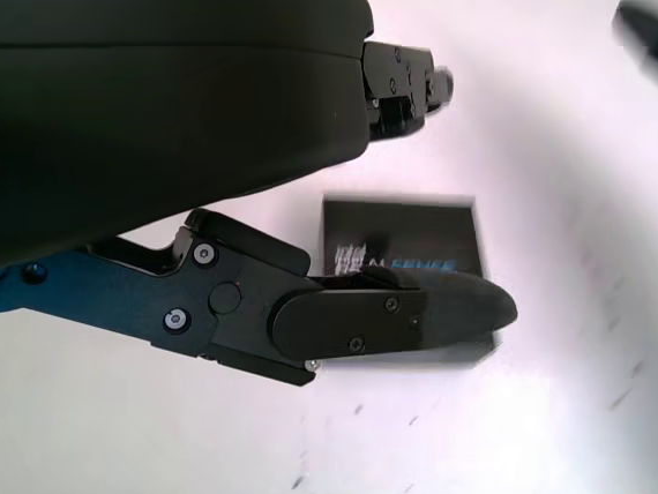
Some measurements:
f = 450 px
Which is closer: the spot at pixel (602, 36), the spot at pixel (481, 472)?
spot at pixel (481, 472)

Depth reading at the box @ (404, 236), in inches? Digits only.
11

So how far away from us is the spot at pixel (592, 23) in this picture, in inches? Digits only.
15

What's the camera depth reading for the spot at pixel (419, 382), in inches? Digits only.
11

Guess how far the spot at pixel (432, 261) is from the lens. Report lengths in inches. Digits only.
11

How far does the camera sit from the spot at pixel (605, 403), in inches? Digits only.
11

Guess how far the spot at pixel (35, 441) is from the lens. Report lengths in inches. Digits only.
10

